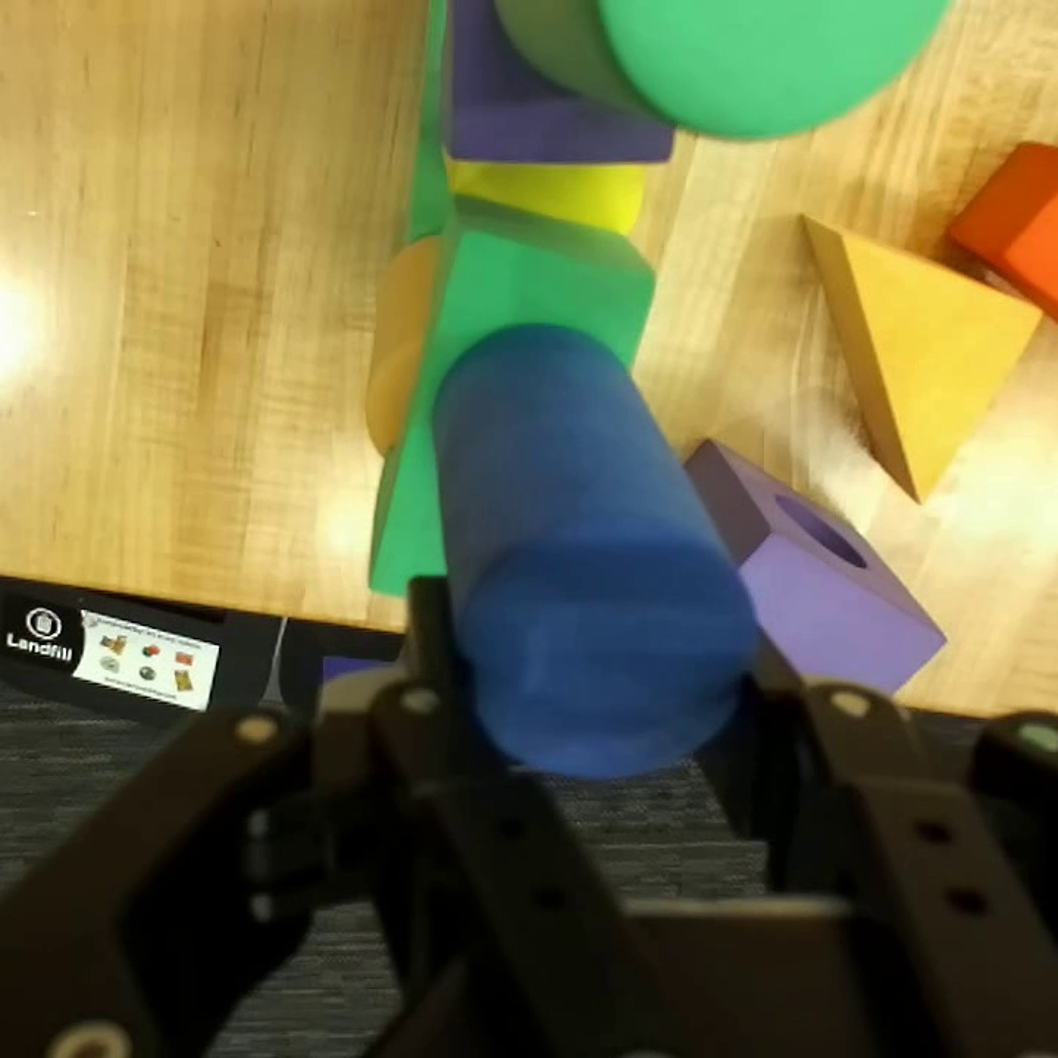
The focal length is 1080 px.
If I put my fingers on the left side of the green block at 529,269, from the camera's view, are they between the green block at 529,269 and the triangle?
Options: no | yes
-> no
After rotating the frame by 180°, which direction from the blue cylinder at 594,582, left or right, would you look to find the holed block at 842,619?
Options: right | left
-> left
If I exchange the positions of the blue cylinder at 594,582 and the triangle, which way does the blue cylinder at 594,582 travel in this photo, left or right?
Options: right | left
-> right
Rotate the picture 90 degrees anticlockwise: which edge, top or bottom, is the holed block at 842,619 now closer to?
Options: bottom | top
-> top
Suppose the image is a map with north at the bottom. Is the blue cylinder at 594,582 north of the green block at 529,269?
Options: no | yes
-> yes
